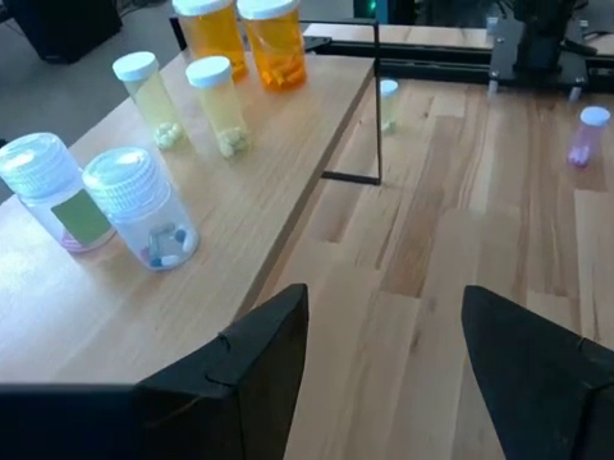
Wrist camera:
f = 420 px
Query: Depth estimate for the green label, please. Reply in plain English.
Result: 22.0 cm or so.
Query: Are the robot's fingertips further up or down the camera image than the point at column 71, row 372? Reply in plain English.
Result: The robot's fingertips are further up in the camera image.
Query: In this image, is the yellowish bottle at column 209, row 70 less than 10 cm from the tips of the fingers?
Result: no
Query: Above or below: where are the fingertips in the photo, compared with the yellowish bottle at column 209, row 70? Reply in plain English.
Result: The fingertips appear below the yellowish bottle at column 209, row 70 in the photo.
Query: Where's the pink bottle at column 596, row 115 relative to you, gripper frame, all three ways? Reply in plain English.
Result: The pink bottle at column 596, row 115 is 23.8 cm right, 2.5 cm up and 34.6 cm forward.
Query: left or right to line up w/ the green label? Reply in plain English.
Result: Easy: left.
